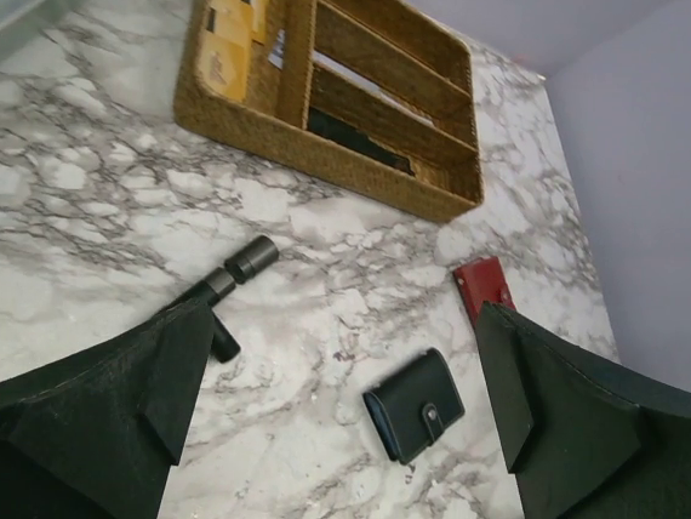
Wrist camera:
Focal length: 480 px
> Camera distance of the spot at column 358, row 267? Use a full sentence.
From the viewpoint of this photo, the spot at column 358, row 267 is 49.8 centimeters away.
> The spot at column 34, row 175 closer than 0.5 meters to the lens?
yes
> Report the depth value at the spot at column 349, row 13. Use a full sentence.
Along the camera's viewing axis, the spot at column 349, row 13 is 59.7 centimeters out.
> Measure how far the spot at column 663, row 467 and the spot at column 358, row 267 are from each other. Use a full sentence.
The estimated distance from the spot at column 358, row 267 to the spot at column 663, row 467 is 44.0 centimeters.
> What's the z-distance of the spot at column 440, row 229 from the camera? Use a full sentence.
Along the camera's viewing axis, the spot at column 440, row 229 is 59.7 centimeters out.
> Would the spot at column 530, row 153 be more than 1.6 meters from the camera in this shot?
no
